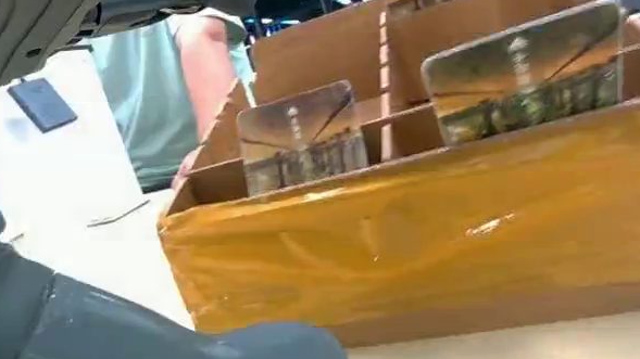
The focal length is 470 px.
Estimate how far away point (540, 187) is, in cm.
15.1
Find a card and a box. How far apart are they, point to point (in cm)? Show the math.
Card: pixel (302, 141), depth ≈ 19.9 cm
Box: pixel (574, 218), depth ≈ 15.1 cm
Offset in the image plane ≈ 9.3 cm
Depth offset = 19.9 - 15.1 = 4.8 cm
Straight-line distance = √(offset in the image plane² + depth offset²) = √(9.3² + 4.8²) = 10.5 cm
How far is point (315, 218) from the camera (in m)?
0.171
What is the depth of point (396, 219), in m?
0.164
